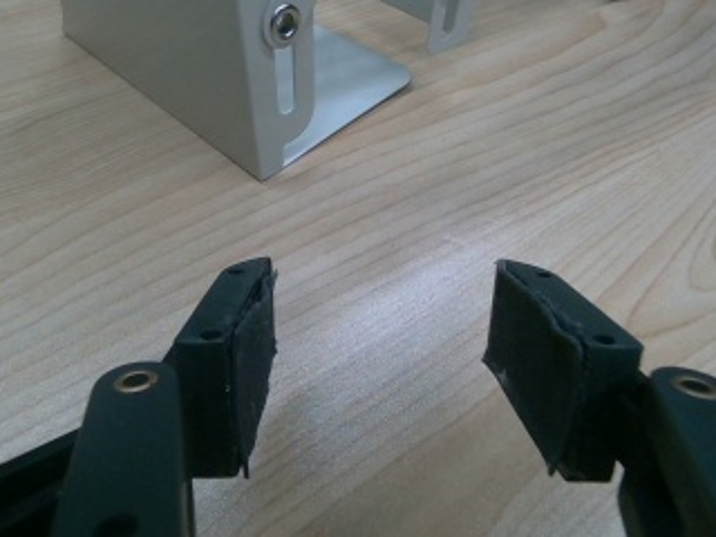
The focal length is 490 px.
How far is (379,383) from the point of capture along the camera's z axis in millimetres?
122

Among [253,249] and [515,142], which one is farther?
[515,142]

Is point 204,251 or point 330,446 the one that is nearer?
point 330,446

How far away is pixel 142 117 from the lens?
18.0 centimetres

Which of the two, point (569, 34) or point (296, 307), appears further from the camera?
point (569, 34)

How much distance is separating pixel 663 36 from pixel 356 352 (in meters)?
0.234

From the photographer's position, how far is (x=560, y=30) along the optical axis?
0.794 ft

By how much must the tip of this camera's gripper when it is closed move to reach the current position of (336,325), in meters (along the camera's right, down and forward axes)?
(-0.010, 0.008, 0.017)

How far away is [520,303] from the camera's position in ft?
0.288

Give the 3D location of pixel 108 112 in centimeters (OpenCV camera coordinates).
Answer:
(-9.5, -5.9, 18.0)

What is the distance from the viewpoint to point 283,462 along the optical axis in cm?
10.8

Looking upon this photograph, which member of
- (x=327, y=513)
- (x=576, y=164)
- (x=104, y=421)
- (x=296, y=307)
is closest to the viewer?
(x=104, y=421)

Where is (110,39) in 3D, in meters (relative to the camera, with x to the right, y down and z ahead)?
(-0.097, -0.090, 0.186)

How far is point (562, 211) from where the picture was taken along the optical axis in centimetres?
16.4

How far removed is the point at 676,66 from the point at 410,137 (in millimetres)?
141

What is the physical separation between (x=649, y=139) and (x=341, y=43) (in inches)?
5.28

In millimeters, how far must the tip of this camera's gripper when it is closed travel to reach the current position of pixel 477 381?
35

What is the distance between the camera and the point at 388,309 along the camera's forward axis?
13.5 centimetres

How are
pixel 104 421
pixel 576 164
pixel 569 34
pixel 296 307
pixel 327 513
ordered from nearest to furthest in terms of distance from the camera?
pixel 104 421
pixel 327 513
pixel 296 307
pixel 576 164
pixel 569 34

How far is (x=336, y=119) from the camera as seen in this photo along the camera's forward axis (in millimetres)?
184

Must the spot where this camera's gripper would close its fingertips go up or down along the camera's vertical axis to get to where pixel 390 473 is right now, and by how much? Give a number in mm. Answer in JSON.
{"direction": "down", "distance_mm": 38}

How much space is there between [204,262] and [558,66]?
0.181m

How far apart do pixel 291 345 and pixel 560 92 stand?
0.161m

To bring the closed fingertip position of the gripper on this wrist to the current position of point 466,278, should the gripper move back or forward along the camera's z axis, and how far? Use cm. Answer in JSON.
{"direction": "forward", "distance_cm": 3.0}

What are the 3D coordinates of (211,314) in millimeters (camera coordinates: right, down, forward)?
(-23, 7, 76)

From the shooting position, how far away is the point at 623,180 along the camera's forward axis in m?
0.176
